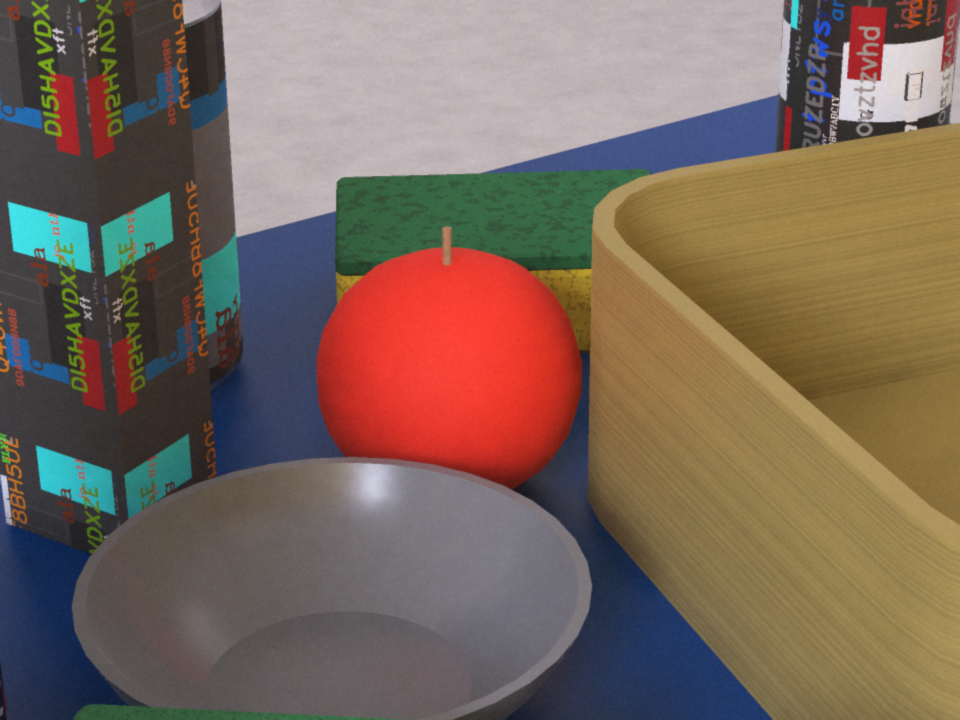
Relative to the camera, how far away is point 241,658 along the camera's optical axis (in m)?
0.521

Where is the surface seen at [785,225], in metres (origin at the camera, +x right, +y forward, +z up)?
(0.087, 0.611, 0.038)

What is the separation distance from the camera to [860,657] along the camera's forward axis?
458 millimetres

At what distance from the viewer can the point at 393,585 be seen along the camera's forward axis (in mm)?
542

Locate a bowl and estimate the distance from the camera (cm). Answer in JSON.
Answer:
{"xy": [335, 594], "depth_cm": 54.2}

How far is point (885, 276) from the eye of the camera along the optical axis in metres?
0.632

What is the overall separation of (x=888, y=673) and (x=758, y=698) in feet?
0.218

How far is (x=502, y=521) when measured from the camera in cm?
53.3

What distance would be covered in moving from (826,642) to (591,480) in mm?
129

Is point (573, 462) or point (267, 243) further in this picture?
point (267, 243)

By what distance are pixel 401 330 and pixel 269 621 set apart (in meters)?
0.083

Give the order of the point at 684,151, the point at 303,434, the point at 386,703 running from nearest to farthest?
the point at 386,703 → the point at 303,434 → the point at 684,151

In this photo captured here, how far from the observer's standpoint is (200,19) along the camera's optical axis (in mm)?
603

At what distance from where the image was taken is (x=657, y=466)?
21.32 inches

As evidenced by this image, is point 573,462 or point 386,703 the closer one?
point 386,703

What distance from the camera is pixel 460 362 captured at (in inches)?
21.82

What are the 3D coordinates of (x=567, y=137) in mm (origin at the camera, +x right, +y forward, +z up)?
(128, 3151, 327)

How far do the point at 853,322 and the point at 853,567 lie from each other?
0.192 metres
